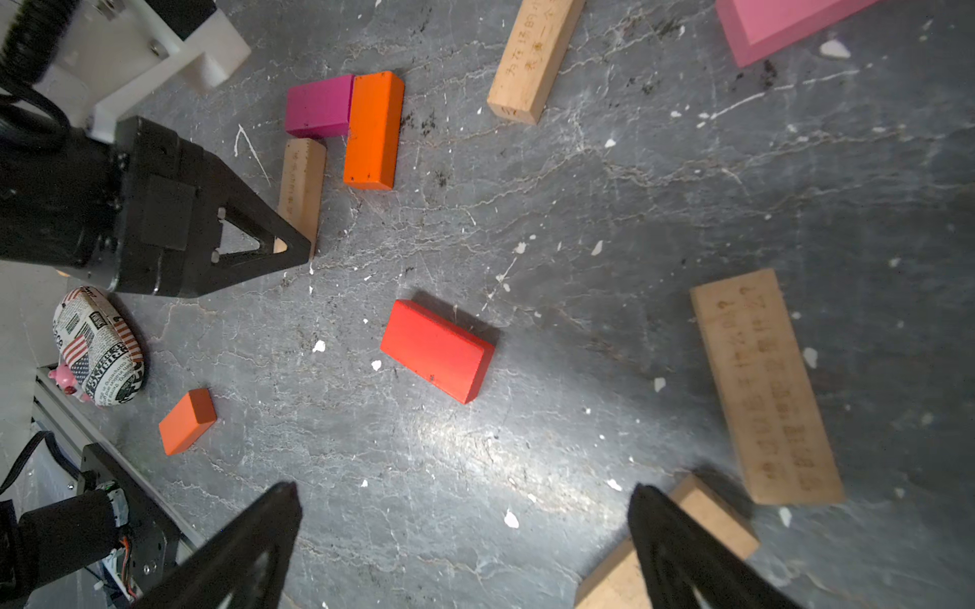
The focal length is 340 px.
The depth of the red block seen at column 442, row 351 is 178 millimeters.
The breadth of the orange block seen at column 377, row 90 is about 31 millimeters.
To fit around the red block seen at column 442, row 351, the fingers should spread 31 millimeters.
